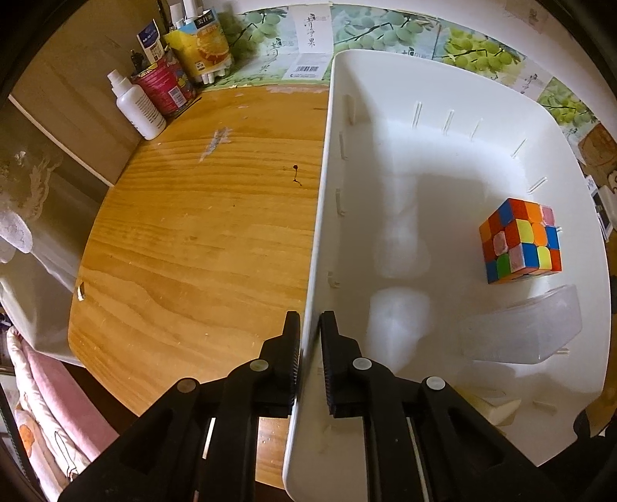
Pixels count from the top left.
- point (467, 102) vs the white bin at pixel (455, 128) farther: The white bin at pixel (455, 128)
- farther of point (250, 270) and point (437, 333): Point (250, 270)
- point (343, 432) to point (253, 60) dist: 53cm
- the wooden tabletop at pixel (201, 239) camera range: 21cm
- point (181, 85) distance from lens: 25cm
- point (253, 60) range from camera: 31cm
